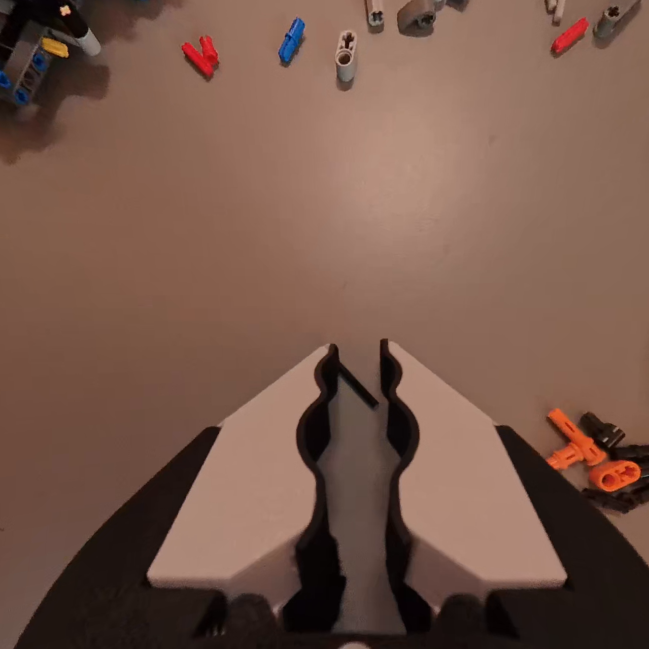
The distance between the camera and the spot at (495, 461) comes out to 7.9 centimeters.
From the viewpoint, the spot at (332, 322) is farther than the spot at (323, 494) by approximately 9.5 centimeters.
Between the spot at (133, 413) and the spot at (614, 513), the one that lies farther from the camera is the spot at (133, 413).
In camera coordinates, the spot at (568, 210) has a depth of 16.5 centimeters.
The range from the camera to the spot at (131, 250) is 18.6 centimeters.
